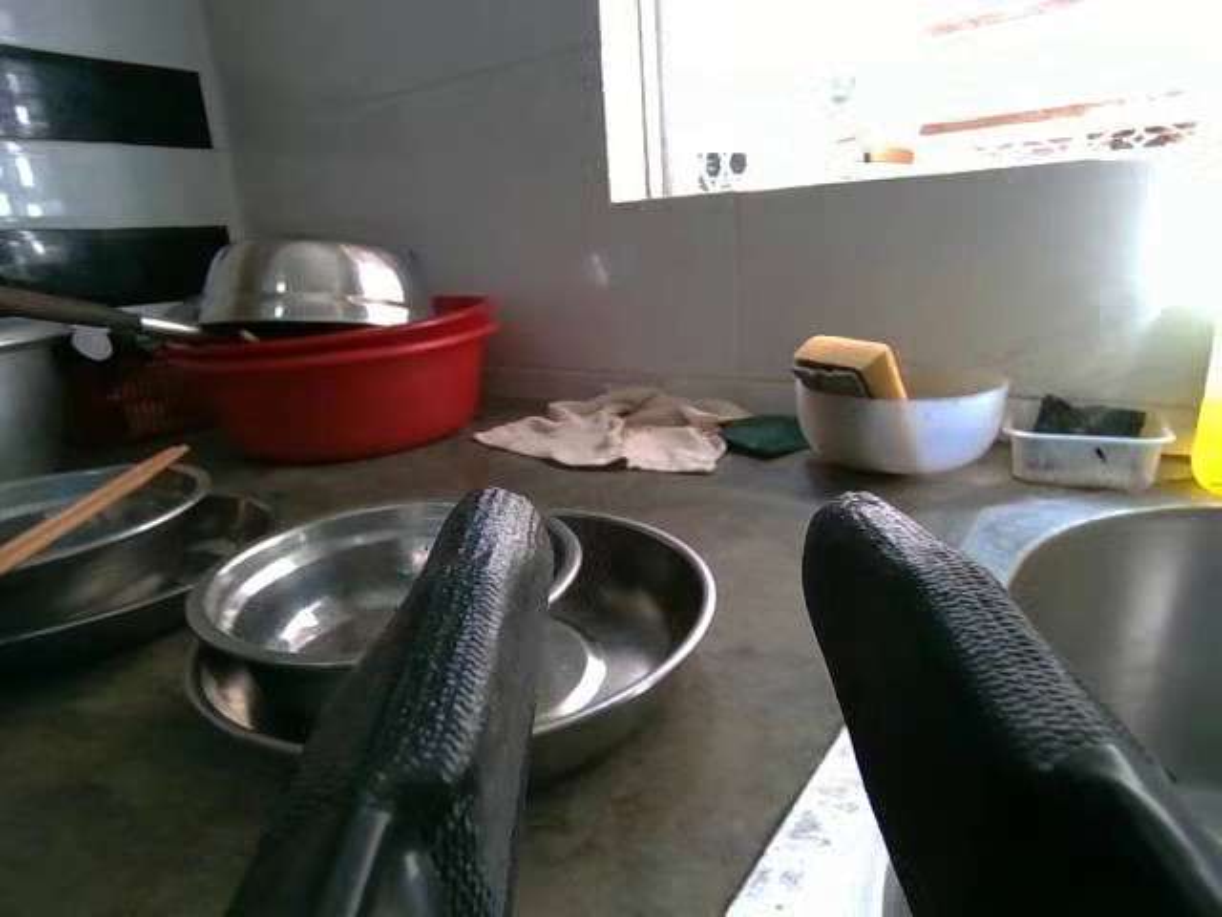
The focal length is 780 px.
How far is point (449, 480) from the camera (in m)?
0.57
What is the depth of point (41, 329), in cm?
59.8
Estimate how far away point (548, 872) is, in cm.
21.1
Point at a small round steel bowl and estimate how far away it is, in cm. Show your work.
Pixel: (273, 281)
Endpoints: (205, 286), (424, 286)
Size in pixels = 424 - 205 = 219 px
Real size: about 18.0 cm
Distance from the camera = focal length * real size / size in pixels = 780 * 18.0 / 219 = 64.1 cm
